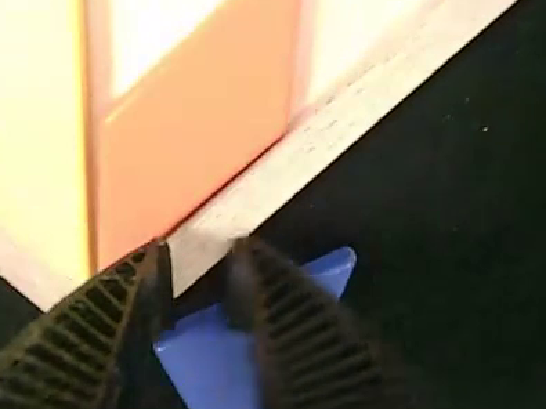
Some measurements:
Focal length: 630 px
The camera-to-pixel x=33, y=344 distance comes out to 97 mm.
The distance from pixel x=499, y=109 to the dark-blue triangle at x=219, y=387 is 84 mm.
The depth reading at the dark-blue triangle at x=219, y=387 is 140 mm.
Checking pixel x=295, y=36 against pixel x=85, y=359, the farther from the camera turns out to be pixel x=295, y=36.
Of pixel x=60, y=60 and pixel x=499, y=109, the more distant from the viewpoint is pixel x=499, y=109.
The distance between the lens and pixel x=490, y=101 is 134 mm.
